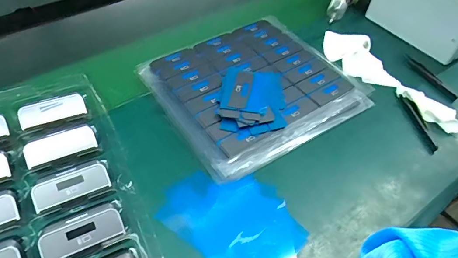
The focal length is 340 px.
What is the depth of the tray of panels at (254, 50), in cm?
48.6
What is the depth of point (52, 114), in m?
0.417
